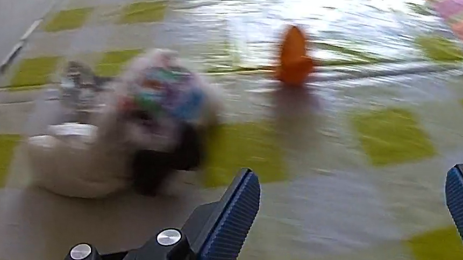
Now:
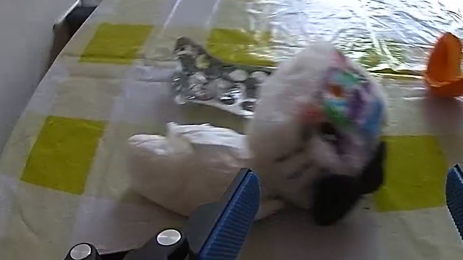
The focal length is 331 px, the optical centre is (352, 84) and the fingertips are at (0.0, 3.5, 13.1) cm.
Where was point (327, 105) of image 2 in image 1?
[140, 96]
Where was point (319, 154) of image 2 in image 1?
[132, 136]
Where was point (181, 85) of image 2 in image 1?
[73, 99]
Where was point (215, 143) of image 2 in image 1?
[69, 133]
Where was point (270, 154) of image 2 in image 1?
[102, 138]
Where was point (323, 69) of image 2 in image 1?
[143, 68]
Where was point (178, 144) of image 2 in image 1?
[53, 139]
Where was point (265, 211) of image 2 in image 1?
[110, 187]
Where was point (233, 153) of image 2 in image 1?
[82, 140]
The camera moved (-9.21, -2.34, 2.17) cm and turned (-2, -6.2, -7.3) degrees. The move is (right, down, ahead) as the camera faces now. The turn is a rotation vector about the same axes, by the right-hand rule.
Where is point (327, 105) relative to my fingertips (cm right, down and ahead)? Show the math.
Match in image 1: (140, 96)
Lens distortion: too large to triangulate
Estimated depth ≈ 15.6 cm
Right of the camera = (x − centre x) × depth ÷ focal length = (327 − 352) × 15.6 ÷ 331 = -1.2 cm
Down from the camera = (y − centre y) × depth ÷ focal length = (105 − 84) × 15.6 ÷ 331 = 1.0 cm
Offset = (right, down, depth) − fingertips = (-1.2, 1.0, 15.6) − (0.0, 3.5, 13.1) = (-1.2, -2.5, 2.5) cm
Would the fingertips close on that exact spot? no
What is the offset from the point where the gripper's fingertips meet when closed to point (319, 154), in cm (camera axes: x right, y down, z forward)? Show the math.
Match in image 1: (132, 136)
Lens distortion: too large to triangulate
Estimated depth ≈ 14.5 cm
Right of the camera = (x − centre x) × depth ÷ focal length = (319 − 352) × 14.5 ÷ 331 = -1.4 cm
Down from the camera = (y − centre y) × depth ÷ focal length = (154 − 84) × 14.5 ÷ 331 = 3.1 cm
Offset = (right, down, depth) − fingertips = (-1.4, 3.1, 14.5) − (0.0, 3.5, 13.1) = (-1.4, -0.4, 1.4) cm
Would the fingertips close on that exact spot? no
